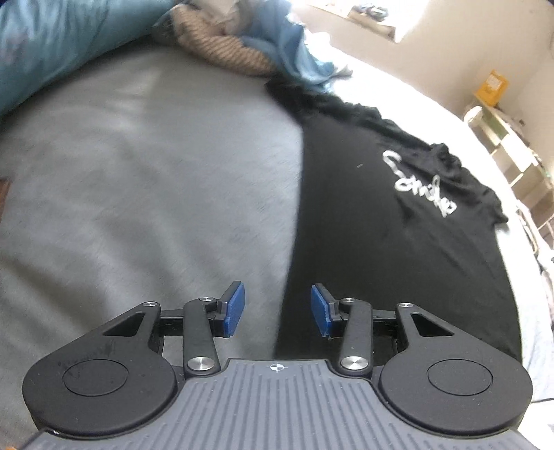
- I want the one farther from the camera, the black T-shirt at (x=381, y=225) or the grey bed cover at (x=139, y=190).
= black T-shirt
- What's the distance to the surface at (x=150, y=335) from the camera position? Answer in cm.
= 6.9
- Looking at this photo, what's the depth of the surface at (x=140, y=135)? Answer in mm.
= 290
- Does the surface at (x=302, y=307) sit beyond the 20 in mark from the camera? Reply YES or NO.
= NO
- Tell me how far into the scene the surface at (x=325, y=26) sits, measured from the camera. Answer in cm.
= 115.2
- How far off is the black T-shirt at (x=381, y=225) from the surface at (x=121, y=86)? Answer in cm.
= 49.0
